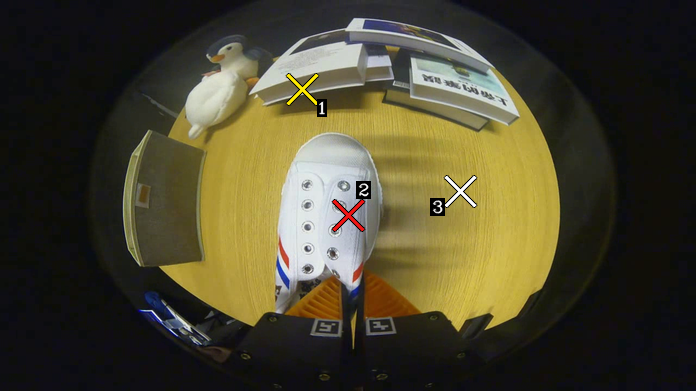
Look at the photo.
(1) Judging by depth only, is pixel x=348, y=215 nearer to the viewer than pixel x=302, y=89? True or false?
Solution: true
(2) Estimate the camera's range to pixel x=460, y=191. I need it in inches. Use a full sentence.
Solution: Pixel x=460, y=191 is at a depth of 8.5 inches.
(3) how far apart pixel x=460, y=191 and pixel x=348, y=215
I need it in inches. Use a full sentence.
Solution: Taking depth into account, pixel x=460, y=191 and pixel x=348, y=215 are 7.2 inches apart.
